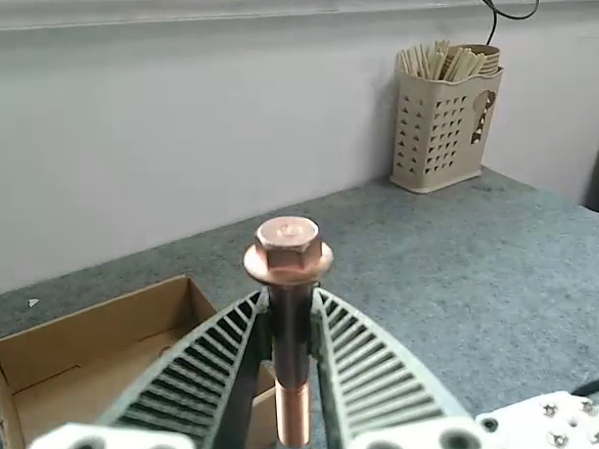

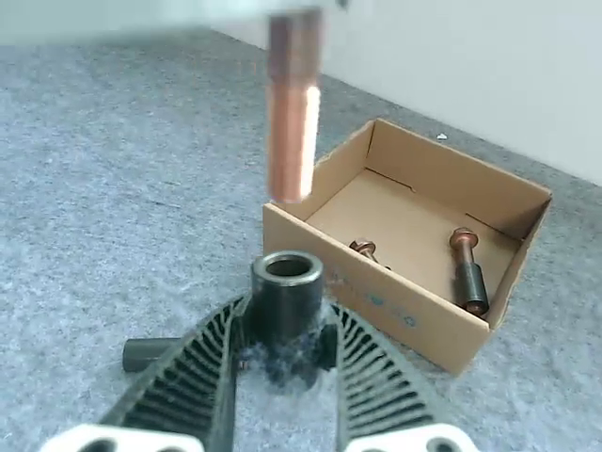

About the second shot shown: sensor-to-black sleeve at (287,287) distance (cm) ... 10
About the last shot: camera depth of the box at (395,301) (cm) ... 25
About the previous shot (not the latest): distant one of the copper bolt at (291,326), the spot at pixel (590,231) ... spot at pixel (590,231)
